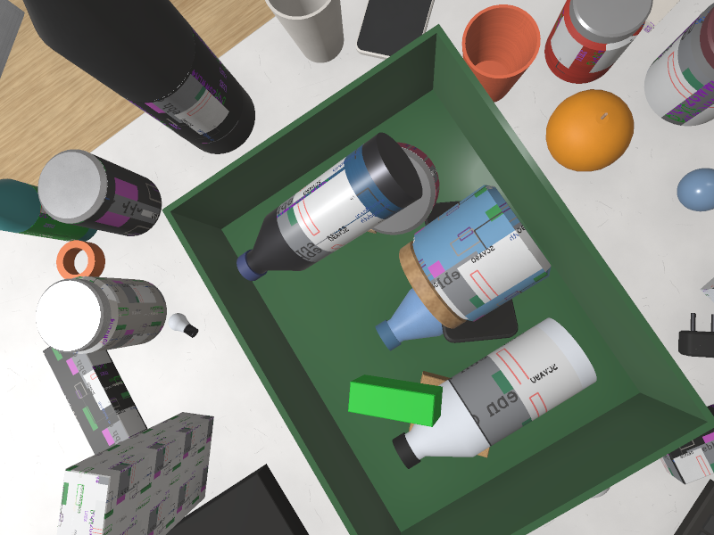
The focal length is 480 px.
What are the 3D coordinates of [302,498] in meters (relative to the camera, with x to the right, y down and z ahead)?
(-0.061, 0.256, 0.534)

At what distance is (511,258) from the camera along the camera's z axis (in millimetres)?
354

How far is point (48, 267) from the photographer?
0.590m

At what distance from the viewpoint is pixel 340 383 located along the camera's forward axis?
53.3 centimetres

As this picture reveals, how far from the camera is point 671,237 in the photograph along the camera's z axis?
50.2 cm

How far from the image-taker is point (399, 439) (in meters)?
0.451

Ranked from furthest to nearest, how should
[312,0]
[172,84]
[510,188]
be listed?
[312,0]
[510,188]
[172,84]

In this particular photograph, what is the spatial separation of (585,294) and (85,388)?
1.763 feet

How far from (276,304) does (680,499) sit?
0.462 metres

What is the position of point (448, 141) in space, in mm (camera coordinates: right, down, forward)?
(101, -139, 535)

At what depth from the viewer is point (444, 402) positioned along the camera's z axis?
0.432 meters

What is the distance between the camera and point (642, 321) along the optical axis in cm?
38.9

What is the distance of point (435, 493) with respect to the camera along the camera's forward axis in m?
0.514

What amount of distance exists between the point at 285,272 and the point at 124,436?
24.8 cm

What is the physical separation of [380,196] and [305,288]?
0.192 meters

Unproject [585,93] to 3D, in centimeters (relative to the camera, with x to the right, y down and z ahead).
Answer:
(21.8, -16.7, 46.3)

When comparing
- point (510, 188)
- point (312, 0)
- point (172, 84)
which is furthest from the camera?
point (312, 0)

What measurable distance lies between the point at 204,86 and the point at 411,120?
0.733 feet

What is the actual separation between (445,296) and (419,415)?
104 millimetres

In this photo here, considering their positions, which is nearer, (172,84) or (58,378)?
(172,84)

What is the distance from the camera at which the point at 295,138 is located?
0.457 m

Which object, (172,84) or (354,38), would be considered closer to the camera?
(172,84)

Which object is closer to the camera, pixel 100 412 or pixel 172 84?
pixel 172 84
